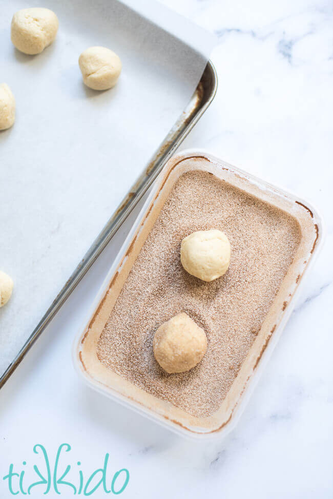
For a two-finger grasp, how wide is the cookie dough ball at pixel (x=179, y=344)?
(A) 3.4 cm (B) 7.4 cm (C) 1.6 cm (D) 0.7 cm
-> (A) 3.4 cm
Sanity check: how long is the plastic container at pixel (x=263, y=336) really?
(A) 4.4 cm (B) 17.4 cm (C) 2.2 cm (D) 8.8 cm
-> (B) 17.4 cm
Give me the depth of the cookie dough ball at pixel (x=179, y=344).
(A) 20.6 cm (B) 42.6 cm
-> (B) 42.6 cm
what is distance of the plastic container at pixel (x=263, y=336) to the camera
(A) 44.2 cm (B) 87.3 cm
-> (A) 44.2 cm
Give your best guess for how wide the plastic container at pixel (x=263, y=336) is.
(A) 12.0 cm (B) 26.3 cm
-> (A) 12.0 cm
